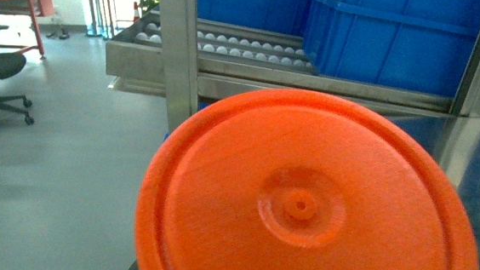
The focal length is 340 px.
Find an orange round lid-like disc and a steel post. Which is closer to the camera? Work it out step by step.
Orange round lid-like disc: pixel (305, 224), depth ~ 7.2 cm
Steel post: pixel (177, 28), depth ~ 64.3 cm
Depths: 7.2 < 64.3
Answer: orange round lid-like disc
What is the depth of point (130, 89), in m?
0.76
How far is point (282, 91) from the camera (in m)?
0.07
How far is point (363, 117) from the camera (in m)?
0.07
